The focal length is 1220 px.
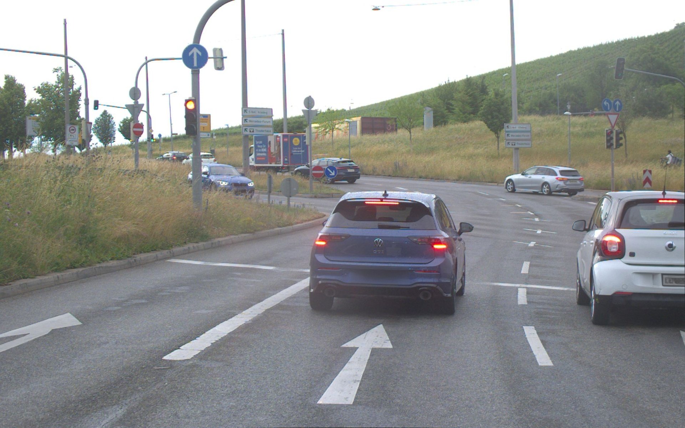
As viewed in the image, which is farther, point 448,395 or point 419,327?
point 419,327

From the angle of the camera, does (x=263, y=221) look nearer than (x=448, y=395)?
No

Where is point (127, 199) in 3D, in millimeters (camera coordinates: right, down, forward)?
(-4114, -202, 23675)

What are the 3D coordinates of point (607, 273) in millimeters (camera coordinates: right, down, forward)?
(2952, 695, 13483)

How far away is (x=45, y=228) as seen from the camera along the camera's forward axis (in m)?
16.8

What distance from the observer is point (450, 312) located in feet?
47.5

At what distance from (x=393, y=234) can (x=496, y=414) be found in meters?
5.93

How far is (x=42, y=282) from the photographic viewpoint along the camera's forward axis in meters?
16.5

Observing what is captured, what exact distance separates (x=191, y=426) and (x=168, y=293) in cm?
888

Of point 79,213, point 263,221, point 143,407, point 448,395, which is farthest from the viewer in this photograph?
point 263,221

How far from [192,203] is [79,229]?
237 inches

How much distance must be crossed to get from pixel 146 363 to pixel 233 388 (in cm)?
134

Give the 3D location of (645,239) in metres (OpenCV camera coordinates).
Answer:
(3.35, 0.33, 13.41)

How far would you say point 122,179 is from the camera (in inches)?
991

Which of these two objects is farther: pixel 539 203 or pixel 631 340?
pixel 539 203

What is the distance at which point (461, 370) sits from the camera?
34.2 ft

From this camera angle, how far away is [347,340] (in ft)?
40.0

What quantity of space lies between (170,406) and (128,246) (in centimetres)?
1324

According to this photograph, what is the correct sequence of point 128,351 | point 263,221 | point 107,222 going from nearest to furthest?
point 128,351 < point 107,222 < point 263,221

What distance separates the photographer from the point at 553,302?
16648 mm

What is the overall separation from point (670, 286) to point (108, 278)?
8861 mm

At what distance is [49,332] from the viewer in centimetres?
1228

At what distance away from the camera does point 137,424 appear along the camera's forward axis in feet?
25.9
